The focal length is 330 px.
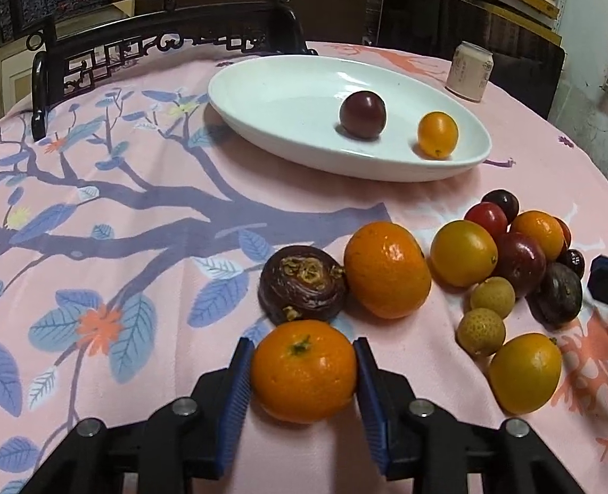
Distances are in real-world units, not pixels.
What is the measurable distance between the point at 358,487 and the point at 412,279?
8.7 centimetres

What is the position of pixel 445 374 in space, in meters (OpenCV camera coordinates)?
(0.064, 0.057, 0.130)

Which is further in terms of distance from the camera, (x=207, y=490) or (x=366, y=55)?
(x=366, y=55)

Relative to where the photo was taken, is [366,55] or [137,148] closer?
[137,148]

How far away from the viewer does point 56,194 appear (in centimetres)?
19.2

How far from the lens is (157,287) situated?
0.15m

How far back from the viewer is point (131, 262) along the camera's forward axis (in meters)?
0.16

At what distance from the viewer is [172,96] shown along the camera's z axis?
1.008 feet

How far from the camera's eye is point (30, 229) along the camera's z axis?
16.6 cm

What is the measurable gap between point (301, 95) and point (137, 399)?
12.28 inches

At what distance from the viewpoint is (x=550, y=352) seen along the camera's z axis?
10.6 cm

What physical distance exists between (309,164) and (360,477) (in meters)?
0.17

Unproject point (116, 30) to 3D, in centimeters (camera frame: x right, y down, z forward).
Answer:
(-23.0, -27.2, 28.9)

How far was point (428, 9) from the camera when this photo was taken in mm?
1917

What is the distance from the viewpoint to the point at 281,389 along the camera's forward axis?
0.10 m

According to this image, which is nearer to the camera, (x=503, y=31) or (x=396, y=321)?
(x=396, y=321)

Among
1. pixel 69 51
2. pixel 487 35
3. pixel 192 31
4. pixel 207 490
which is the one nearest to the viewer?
pixel 207 490

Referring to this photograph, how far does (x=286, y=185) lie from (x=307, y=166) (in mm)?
19

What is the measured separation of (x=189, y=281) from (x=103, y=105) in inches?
11.02

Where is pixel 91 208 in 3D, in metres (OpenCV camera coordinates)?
(-0.140, -0.027, 0.183)

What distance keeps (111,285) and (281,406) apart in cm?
10.8

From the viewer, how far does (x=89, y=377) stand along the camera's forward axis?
0.11m

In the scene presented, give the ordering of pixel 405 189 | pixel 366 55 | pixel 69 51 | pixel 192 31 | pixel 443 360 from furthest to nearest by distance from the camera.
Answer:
pixel 366 55 → pixel 192 31 → pixel 69 51 → pixel 405 189 → pixel 443 360
